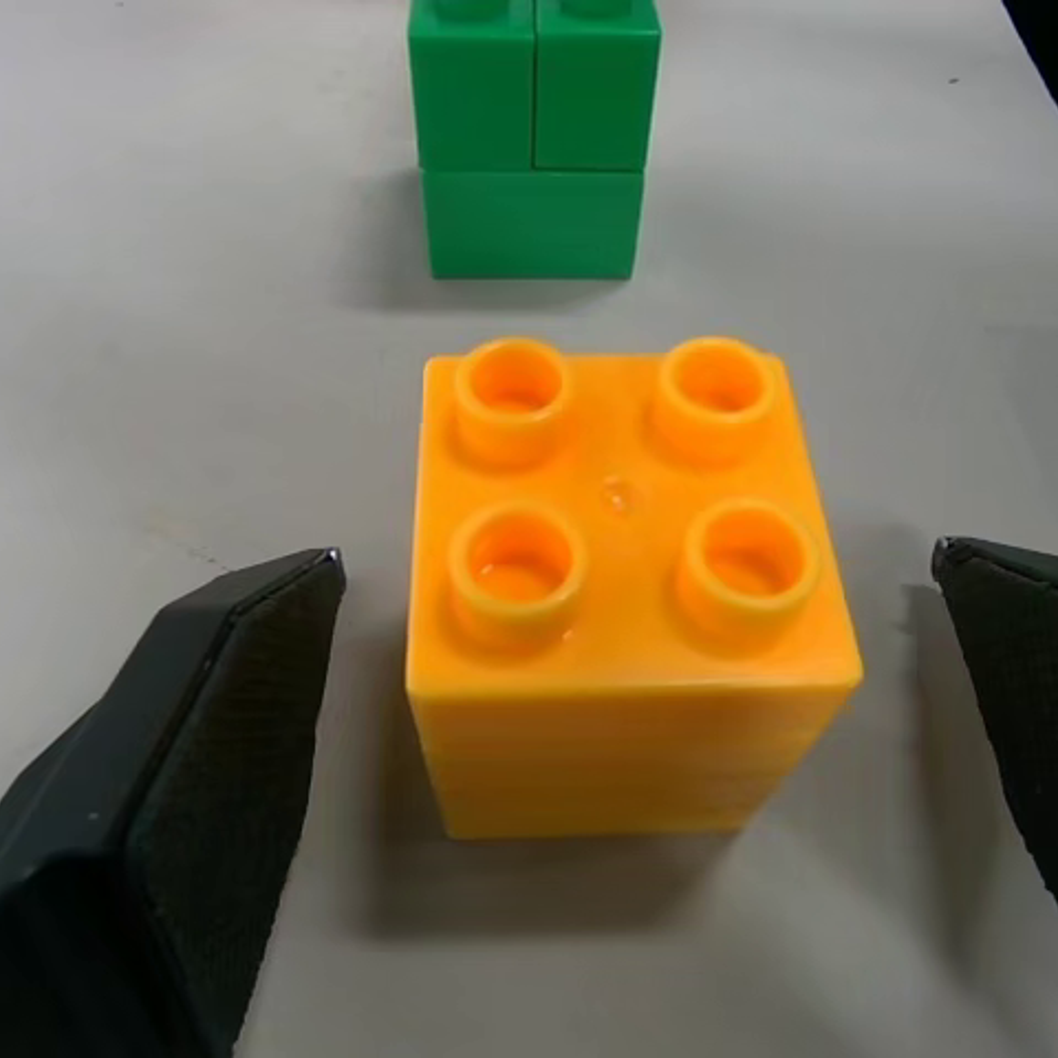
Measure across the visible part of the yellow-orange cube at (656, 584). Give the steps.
Actual span ~ 3.4 cm
Endpoints: (410, 592), (839, 579)
Span in pixels = sqrt((839 - 410)**2 + (592 - 579)**2) = 429 px
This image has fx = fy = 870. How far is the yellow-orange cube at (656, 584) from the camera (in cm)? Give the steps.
Depth = focal length * actual span / span in pixels = 870 * 3.4 / 429 = 6.9 cm
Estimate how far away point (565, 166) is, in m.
0.123
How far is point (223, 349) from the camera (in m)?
0.126
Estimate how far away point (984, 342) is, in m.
0.135
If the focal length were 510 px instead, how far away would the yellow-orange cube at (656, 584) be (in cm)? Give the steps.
Depth = focal length * actual span / span in pixels = 510 * 3.4 / 429 = 4.0 cm
